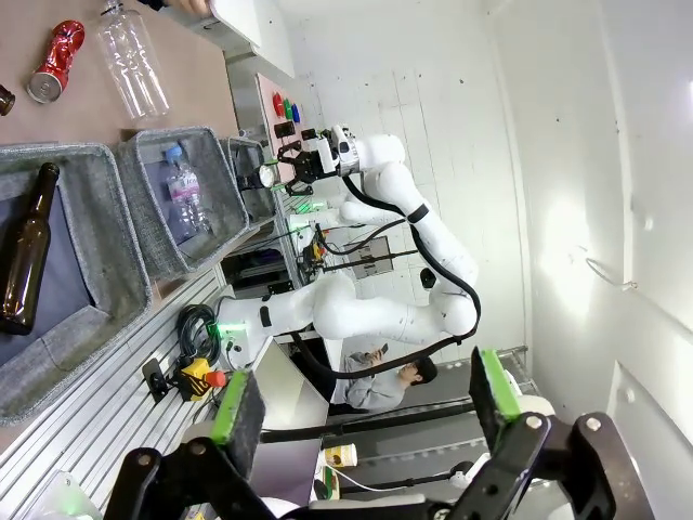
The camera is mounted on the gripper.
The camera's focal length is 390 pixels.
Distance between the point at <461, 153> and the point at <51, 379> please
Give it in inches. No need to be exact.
Around 142 inches, point to point.

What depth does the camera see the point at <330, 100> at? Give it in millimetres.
3413 millimetres from the camera.

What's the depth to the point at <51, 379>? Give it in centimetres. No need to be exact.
Roughly 31 centimetres from the viewpoint.

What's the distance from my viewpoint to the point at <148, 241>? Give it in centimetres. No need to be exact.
I'd say 51 centimetres.

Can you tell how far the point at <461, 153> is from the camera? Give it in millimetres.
3437 millimetres or so.

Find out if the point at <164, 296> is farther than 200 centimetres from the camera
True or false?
False

